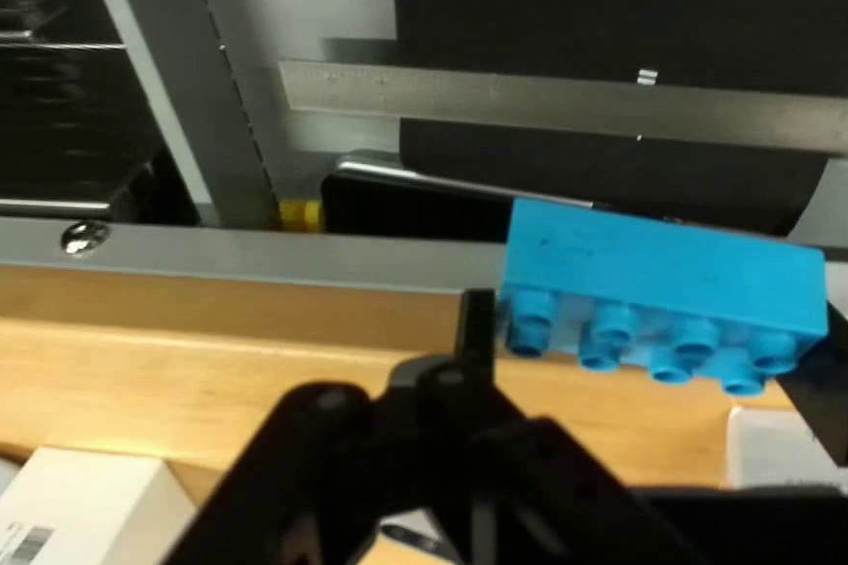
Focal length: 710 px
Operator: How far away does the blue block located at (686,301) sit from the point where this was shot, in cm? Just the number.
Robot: 13.9
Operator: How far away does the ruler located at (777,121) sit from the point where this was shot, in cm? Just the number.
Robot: 30.1
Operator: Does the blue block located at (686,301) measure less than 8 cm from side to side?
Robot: yes
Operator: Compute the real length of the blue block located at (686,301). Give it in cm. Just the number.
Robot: 6.6
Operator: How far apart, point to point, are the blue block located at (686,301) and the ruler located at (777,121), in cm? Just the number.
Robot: 19.5
